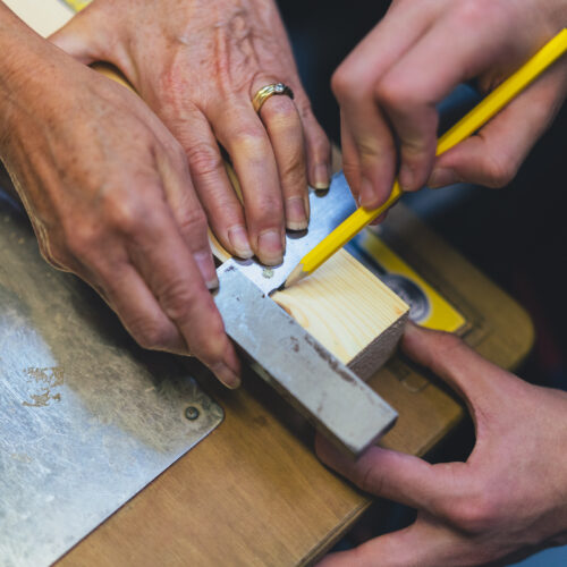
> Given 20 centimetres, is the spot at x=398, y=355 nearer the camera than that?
Nope.
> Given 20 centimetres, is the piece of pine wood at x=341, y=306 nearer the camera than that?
Nope.
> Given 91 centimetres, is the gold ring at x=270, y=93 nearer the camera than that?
Yep.
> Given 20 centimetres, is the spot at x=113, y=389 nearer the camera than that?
Nope.
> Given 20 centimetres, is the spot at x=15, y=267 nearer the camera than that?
Nope.
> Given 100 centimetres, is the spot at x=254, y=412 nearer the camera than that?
Yep.
